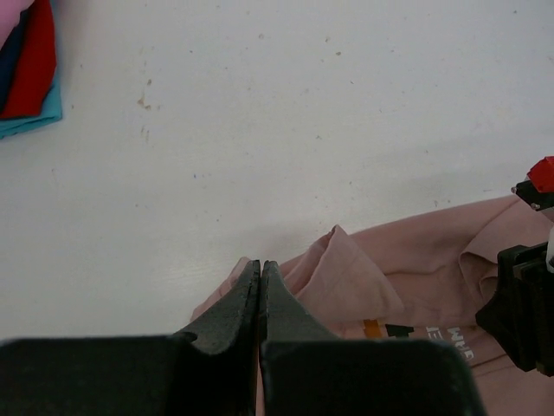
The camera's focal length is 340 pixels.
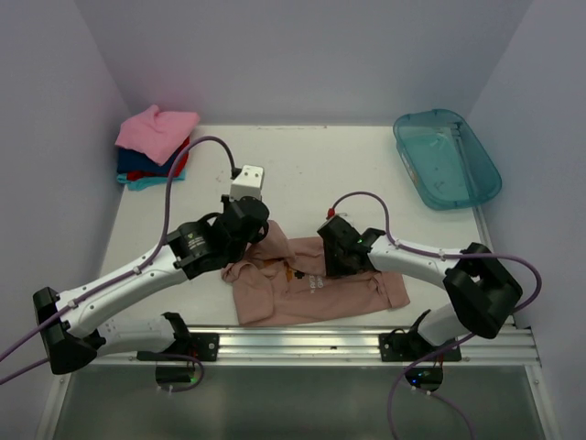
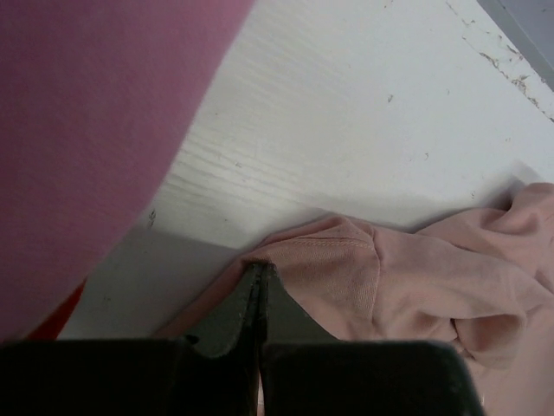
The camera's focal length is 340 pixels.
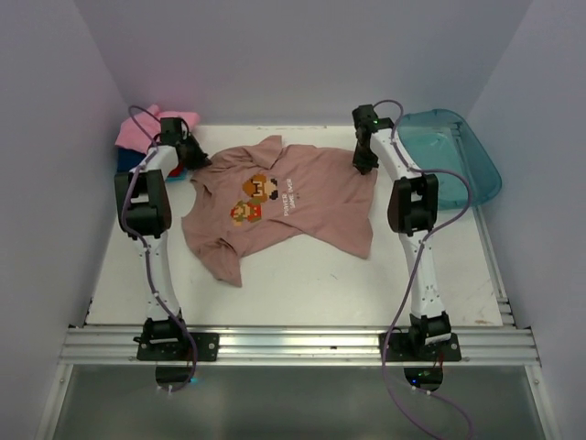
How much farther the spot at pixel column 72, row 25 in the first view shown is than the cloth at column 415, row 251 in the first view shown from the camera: 104 millimetres.
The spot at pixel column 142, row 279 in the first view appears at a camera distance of 382 millimetres.
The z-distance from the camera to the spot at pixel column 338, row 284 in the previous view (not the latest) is 157 millimetres.
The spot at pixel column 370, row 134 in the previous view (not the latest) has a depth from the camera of 168 millimetres.
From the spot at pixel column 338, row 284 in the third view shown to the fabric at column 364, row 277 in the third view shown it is 14 millimetres.
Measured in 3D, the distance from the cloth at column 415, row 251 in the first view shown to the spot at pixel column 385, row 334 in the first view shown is 97 millimetres.
